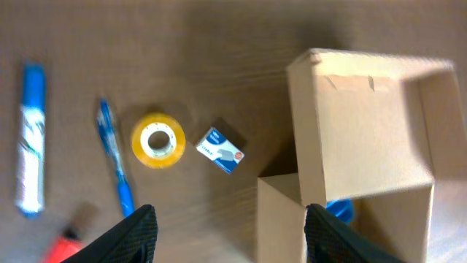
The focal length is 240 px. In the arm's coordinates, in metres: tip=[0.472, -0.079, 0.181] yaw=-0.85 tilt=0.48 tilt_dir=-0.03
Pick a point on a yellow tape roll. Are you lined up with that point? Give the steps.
Yellow tape roll: at (157, 158)
Going straight down, the gripper lands at: (179, 146)
Offset right in the picture ≈ -0.023 m
Offset up in the picture ≈ -0.011 m
Picture right, in the arm's axes = (cos(yaw), sin(yaw)) = (cos(-0.85), sin(-0.85)) = (0.660, -0.751)
Picture up, in the arm's axes = (-sin(yaw), cos(yaw)) = (0.751, 0.660)
Move = offset right * picture right + offset up * picture up = -0.023 * (0.660, -0.751) + (-0.011) * (0.751, 0.660) = (-0.023, 0.010) m
New position = tip + move = (0.472, -0.079) + (-0.023, 0.010) = (0.449, -0.069) m
Distance to move = sqrt((-0.023)^2 + 0.010^2) = 0.025 m
Lined up (within 0.02 m)? 0.025 >= 0.02, so no
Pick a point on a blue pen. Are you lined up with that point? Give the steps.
Blue pen: at (104, 116)
Going straight down, the gripper lands at: (179, 146)
Offset right in the picture ≈ -0.074 m
Offset up in the picture ≈ 0.033 m
Picture right, in the arm's axes = (cos(yaw), sin(yaw)) = (cos(-0.85), sin(-0.85)) = (0.660, -0.751)
Picture up, in the arm's axes = (-sin(yaw), cos(yaw)) = (0.751, 0.660)
Move = offset right * picture right + offset up * picture up = -0.074 * (0.660, -0.751) + 0.033 * (0.751, 0.660) = (-0.024, 0.077) m
New position = tip + move = (0.472, -0.079) + (-0.024, 0.077) = (0.448, -0.002) m
Distance to move = sqrt((-0.024)^2 + 0.077^2) = 0.081 m
Lined up (within 0.02 m)? 0.081 >= 0.02, so no
